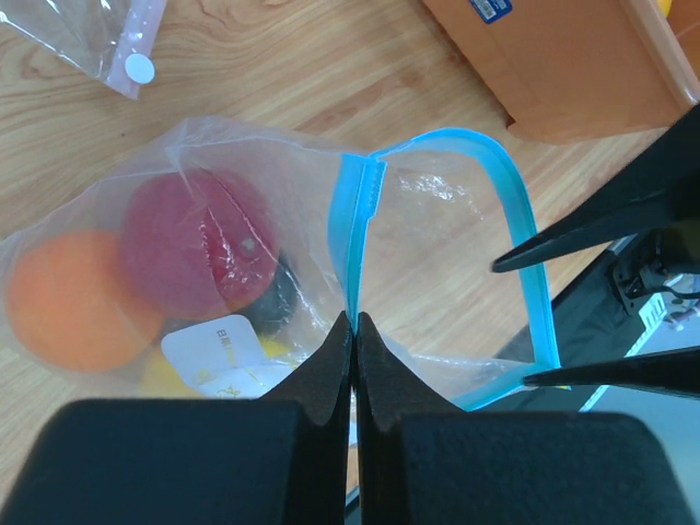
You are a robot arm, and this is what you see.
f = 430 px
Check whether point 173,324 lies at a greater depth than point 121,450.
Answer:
Yep.
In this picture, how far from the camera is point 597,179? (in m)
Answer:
0.466
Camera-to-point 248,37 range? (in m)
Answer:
0.300
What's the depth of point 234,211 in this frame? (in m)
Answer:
0.236
